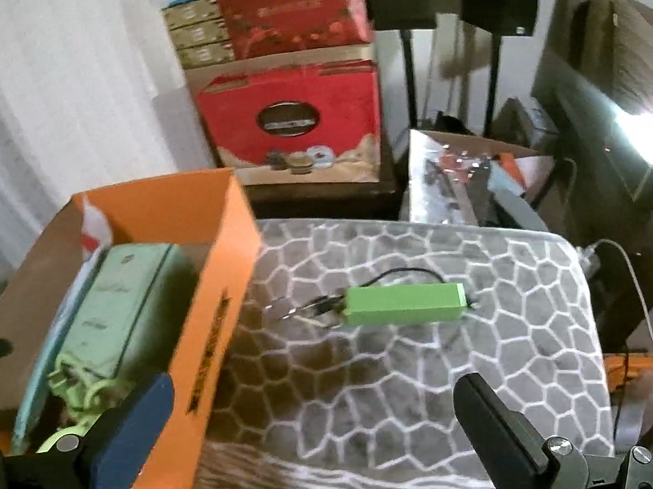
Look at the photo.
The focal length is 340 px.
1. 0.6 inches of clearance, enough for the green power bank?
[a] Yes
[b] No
[b] No
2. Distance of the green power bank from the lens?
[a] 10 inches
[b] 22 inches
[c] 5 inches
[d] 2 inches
[a] 10 inches
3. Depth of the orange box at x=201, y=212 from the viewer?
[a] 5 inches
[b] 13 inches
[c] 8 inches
[b] 13 inches
